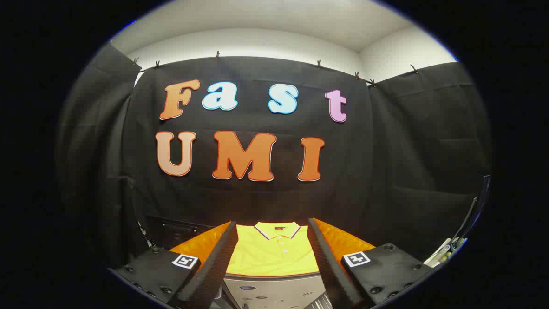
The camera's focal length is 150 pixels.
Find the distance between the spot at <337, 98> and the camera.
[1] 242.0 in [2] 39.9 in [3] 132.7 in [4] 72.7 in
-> 2
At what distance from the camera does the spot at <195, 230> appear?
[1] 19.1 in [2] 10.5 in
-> 1
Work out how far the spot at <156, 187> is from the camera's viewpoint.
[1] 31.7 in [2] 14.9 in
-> 1
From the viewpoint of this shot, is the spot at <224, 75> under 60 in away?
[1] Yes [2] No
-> 1
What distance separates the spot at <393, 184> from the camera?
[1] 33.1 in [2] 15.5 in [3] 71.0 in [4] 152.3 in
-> 1
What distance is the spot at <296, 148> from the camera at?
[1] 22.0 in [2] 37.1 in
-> 2
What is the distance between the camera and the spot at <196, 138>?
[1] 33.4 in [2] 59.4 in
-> 1
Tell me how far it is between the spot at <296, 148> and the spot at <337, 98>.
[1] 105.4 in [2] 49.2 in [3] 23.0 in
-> 3
